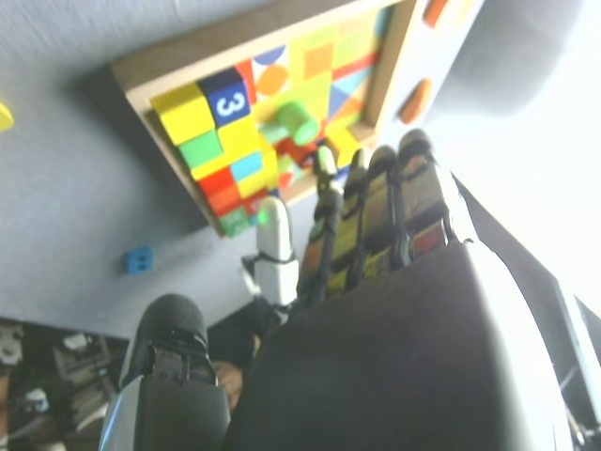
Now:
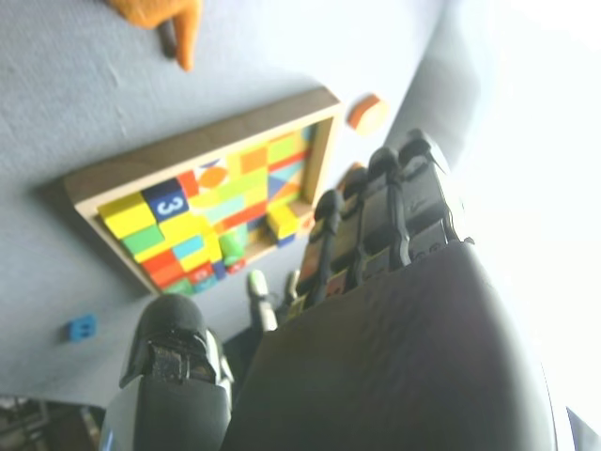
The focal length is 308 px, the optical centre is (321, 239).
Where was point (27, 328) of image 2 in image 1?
[85, 257]
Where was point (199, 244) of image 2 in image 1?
[257, 164]
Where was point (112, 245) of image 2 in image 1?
[167, 156]
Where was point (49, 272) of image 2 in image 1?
[102, 191]
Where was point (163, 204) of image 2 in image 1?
[223, 101]
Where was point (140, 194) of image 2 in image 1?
[197, 85]
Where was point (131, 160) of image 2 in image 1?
[186, 42]
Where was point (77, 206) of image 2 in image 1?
[129, 95]
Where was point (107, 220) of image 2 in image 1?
[162, 117]
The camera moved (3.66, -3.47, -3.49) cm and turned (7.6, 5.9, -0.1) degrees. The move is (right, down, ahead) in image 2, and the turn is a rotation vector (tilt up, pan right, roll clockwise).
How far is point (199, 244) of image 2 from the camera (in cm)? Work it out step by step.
Same point in image 1: (257, 164)
Lens distortion: small
Without the rotation = (257, 164) rotated by (-7.6, -5.9, 0.1) degrees = (225, 205)
Parallax in y = 205 − 244 = -39 px
Pixels from centre = 205 − 239 = -34 px
Depth = (focal length × move down − pixels from centre × move ahead) ÷ parallax = (308 × (-3.47) − (-34) × (-3.49)) ÷ (-39) = (-1068.76 − 118.66) ÷ (-39) = -1187.42 ÷ (-39) = 30.4 cm
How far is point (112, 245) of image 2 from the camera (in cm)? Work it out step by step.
Same point in image 1: (167, 156)
Lens distortion: small
Without the rotation = (167, 156) rotated by (-7.6, -5.9, 0.1) degrees = (130, 195)
Parallax in y = 195 − 245 = -50 px
Pixels from centre = 195 − 239 = -44 px
Depth = (focal length × move down − pixels from centre × move ahead) ÷ parallax = (308 × (-3.47) − (-44) × (-3.49)) ÷ (-50) = (-1068.76 − 153.56) ÷ (-50) = -1222.32 ÷ (-50) = 24.4 cm
